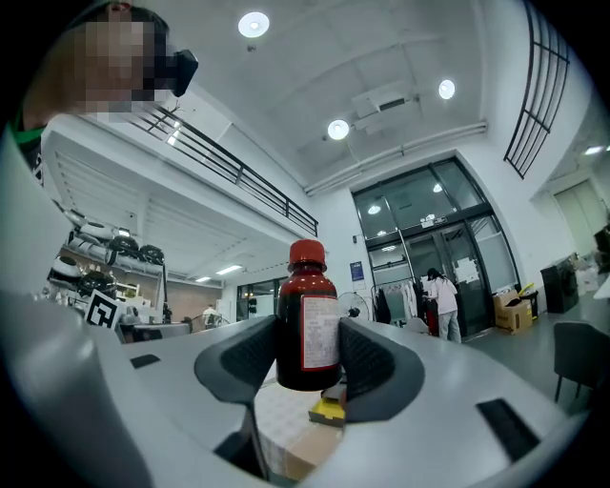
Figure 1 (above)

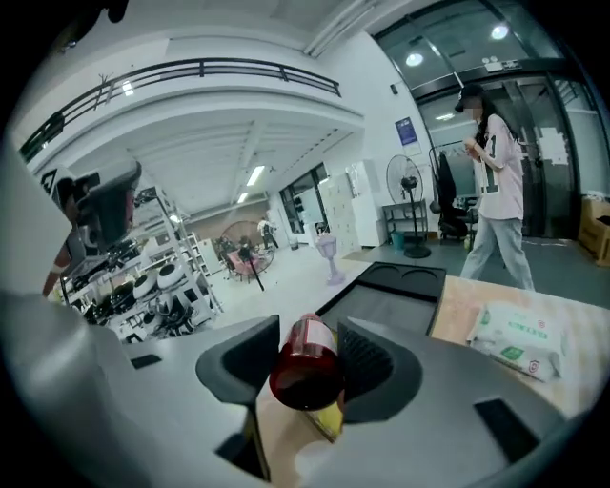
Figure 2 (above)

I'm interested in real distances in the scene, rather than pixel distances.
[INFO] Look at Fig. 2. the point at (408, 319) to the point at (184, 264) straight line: 164 centimetres
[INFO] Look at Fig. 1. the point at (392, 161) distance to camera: 376 centimetres
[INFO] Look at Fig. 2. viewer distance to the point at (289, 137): 265 centimetres
